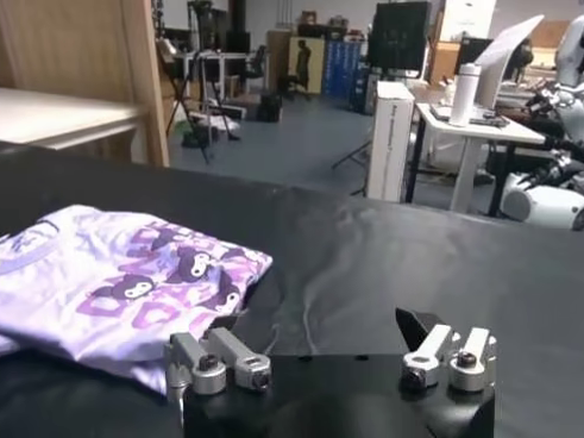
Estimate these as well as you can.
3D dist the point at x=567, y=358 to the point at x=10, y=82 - 209.6 centimetres
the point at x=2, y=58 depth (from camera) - 165.7 centimetres
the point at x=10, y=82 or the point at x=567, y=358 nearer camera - The point at x=567, y=358
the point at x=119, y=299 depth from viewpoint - 33.4 centimetres
